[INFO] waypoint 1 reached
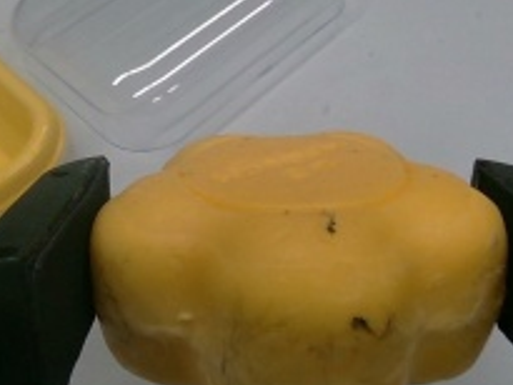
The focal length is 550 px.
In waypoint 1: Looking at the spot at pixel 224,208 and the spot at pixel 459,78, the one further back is the spot at pixel 459,78.
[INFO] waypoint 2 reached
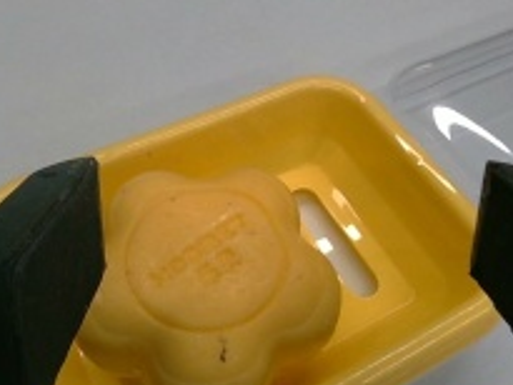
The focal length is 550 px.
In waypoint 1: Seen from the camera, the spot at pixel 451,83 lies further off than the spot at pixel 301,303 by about 149 mm.
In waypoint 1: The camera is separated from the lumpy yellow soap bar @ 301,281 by 64 mm.
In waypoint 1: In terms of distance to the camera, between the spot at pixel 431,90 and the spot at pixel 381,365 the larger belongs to the spot at pixel 431,90.
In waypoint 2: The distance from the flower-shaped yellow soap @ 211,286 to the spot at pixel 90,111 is 116 mm.
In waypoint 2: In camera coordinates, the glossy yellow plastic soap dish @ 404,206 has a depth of 169 mm.
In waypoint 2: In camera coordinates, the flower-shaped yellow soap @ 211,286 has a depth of 124 mm.
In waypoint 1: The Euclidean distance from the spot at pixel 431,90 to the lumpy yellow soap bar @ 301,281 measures 167 mm.
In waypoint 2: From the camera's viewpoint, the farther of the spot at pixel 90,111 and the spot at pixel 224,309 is the spot at pixel 90,111.
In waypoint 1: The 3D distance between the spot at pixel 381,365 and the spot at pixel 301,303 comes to 13 mm.
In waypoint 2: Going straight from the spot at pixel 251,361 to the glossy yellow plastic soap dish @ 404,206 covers 76 mm.
